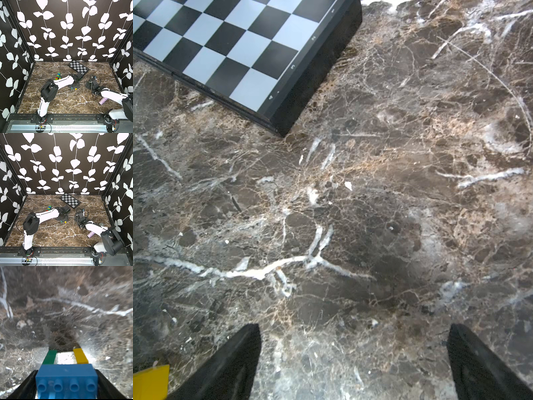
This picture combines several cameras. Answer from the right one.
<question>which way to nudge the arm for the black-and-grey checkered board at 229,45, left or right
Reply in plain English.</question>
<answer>Left, that's it.</answer>
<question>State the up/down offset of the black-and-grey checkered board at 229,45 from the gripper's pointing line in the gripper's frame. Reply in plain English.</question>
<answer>Around 11.9 cm up, I think.</answer>
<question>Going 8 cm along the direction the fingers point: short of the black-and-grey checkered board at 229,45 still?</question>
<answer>yes</answer>
